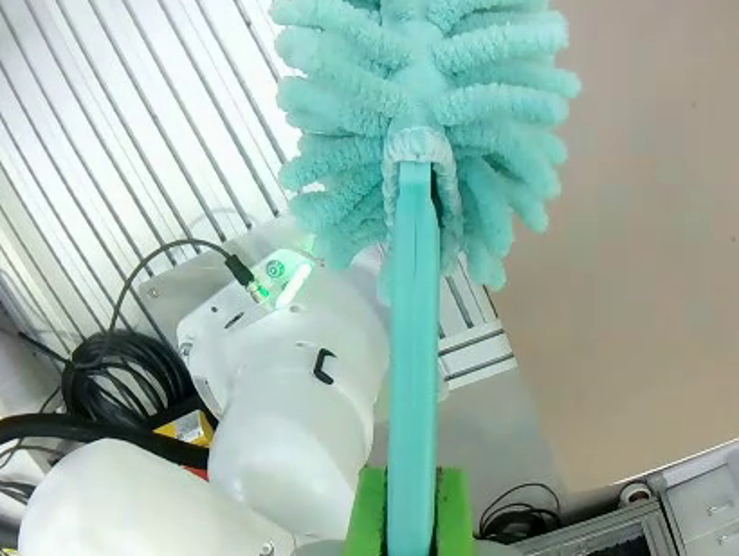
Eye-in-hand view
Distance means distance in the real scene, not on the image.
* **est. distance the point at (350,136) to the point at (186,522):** 234 millimeters
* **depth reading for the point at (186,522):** 293 millimeters
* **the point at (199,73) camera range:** 545 millimeters
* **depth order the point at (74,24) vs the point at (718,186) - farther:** the point at (74,24)
